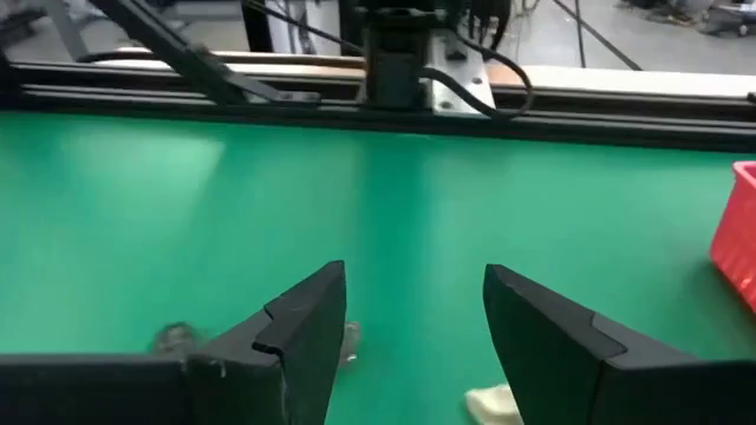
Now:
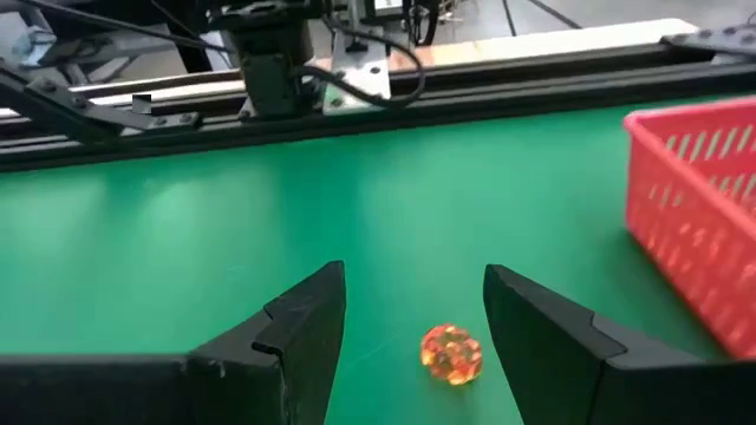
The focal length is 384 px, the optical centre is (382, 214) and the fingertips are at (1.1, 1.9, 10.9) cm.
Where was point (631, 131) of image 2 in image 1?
[738, 175]
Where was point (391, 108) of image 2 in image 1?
[495, 118]
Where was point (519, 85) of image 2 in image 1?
[618, 117]
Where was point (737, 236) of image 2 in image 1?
out of view
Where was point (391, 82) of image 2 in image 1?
[493, 94]
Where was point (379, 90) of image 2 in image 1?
[485, 100]
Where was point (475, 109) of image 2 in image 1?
[573, 132]
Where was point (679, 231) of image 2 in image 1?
out of view
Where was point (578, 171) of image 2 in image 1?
[664, 203]
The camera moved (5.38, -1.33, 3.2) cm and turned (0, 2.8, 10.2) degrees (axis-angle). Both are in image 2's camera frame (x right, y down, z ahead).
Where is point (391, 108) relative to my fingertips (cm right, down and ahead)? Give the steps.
Same point in image 1: (495, 118)
Lens distortion: small
Corrected for the turn = (495, 118) rotated by (0, -2.8, -10.2) degrees = (457, 103)
Shift in x = 457 − 391 = 66 px
Pixels from centre = 457 − 382 = 75 px
Depth = (focal length × move right − pixels from centre × move ahead) ÷ shift = (384 × 5.38 − 75 × 3.2) ÷ 66 = (2065.92 − 240) ÷ 66 = 1825.92 ÷ 66 = 27.7 cm
Right of the camera = (x − centre x) × depth ÷ focal length = (391 − 382) × 27.7 ÷ 384 = 0.6 cm
Down from the camera = (y − centre y) × depth ÷ focal length = (108 − 214) × 27.7 ÷ 384 = -7.6 cm
Offset = (right, down, depth) − fingertips = (0.6, -7.6, 27.7) − (1.1, 1.9, 10.9) = (-0.5, -9.5, 16.8) cm
Is that point where the fingertips would close? no
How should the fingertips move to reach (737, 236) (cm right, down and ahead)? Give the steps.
Same point in image 1: out of view, so can't triangulate
Estimated depth ≈ 12.8 cm
Right of the camera ≈ 12.0 cm
Down from the camera ≈ 0.8 cm
Offset = (right, down, depth) − fingertips = (12.0, 0.8, 12.8) − (1.1, 1.9, 10.9) = (10.9, -1.1, 1.9) cm
Is that point where the fingertips would close? no
